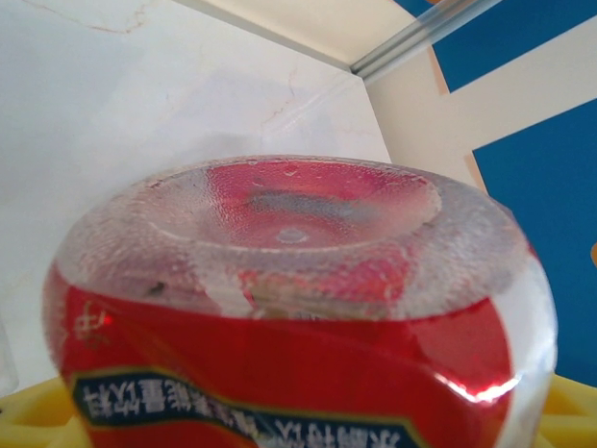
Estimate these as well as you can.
Let me know how far beyond the spot at <85, 46> the spot at <259, 18> sits along the viewing direction. A rough figure will do. Spell it out. -> Twenty-one centimetres.
Depth reading at the spot at <451, 15>? A rough figure will do. Spell it out. -> Sixty-four centimetres.
If I'm looking through this camera, how far away is the spot at <491, 44>? A rough figure will do. Spell it out. -> Sixty-two centimetres.
Using depth, how far is the spot at <491, 44> from the spot at <451, 15>? A rough figure will do. Spell it out. -> Eight centimetres.
